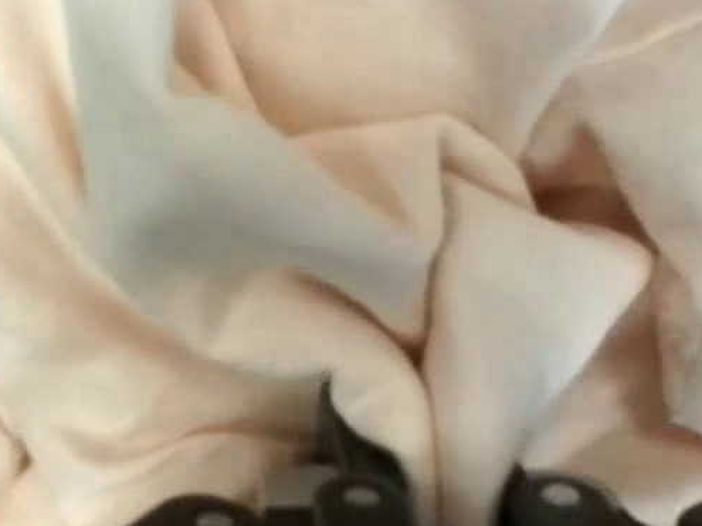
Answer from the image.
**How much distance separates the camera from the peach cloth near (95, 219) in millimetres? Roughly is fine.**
~141 mm

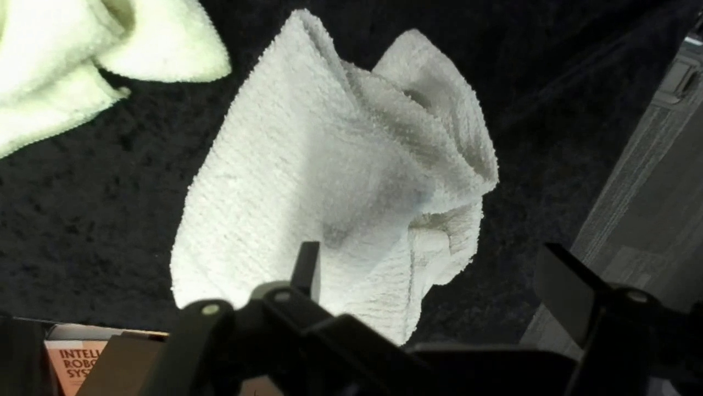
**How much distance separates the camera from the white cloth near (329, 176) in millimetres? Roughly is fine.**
~177 mm

